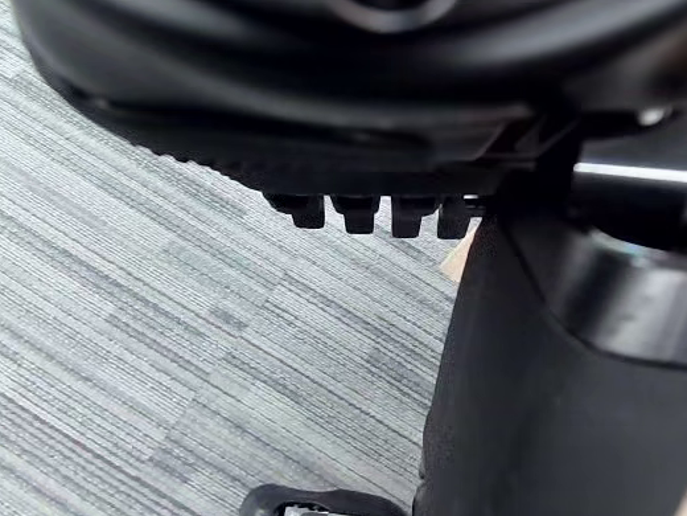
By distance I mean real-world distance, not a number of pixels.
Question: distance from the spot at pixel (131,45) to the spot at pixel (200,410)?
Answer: Around 50.6 centimeters.

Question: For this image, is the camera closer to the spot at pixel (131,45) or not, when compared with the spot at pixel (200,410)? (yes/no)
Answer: Yes.

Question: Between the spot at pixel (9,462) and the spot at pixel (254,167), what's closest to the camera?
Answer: The spot at pixel (254,167).

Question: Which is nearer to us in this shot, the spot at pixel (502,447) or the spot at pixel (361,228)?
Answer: The spot at pixel (502,447).

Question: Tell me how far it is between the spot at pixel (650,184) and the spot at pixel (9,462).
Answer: Around 62.7 centimeters.

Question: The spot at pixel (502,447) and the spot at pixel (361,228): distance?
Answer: Around 8.4 centimeters.

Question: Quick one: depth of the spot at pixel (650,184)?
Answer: Around 4.7 centimeters.

